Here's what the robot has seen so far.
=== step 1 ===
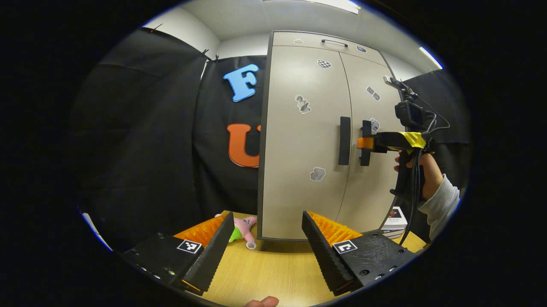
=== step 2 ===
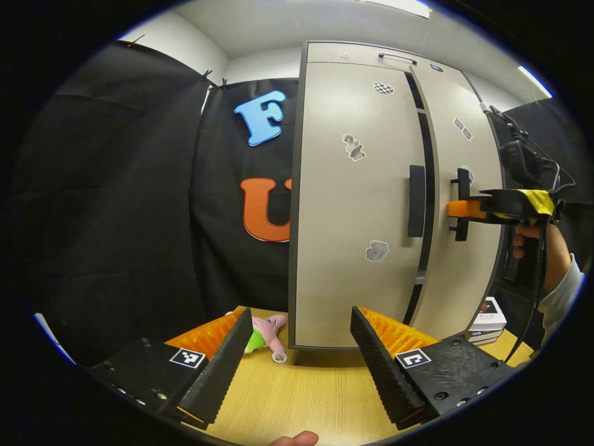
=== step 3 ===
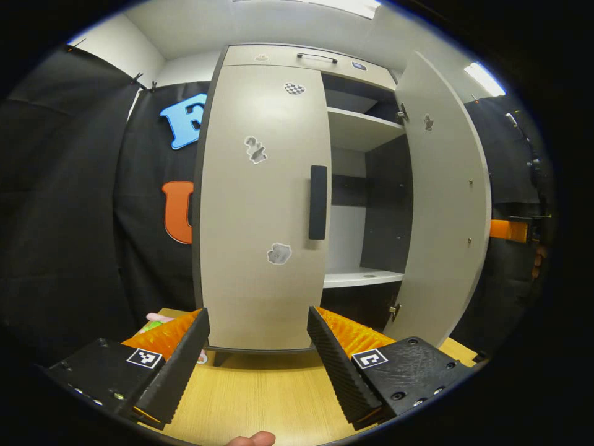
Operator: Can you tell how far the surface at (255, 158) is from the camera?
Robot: 35.5 cm
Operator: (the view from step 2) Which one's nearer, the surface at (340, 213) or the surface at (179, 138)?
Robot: the surface at (340, 213)
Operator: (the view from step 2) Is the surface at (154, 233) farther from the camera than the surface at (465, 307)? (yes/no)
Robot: yes
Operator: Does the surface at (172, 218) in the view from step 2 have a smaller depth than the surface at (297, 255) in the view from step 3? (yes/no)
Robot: no
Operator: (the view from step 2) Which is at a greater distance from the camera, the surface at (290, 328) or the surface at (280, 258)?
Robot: the surface at (280, 258)
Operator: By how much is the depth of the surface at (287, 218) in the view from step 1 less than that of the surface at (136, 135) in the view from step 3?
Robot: 24.5 cm
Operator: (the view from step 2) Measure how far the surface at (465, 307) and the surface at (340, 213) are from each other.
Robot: 45.3 cm
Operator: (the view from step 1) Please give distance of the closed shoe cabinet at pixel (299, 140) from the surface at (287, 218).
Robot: 27.9 cm
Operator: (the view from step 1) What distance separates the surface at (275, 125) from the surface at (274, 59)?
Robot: 27.2 cm
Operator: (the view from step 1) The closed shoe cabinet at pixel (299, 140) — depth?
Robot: 37.3 cm
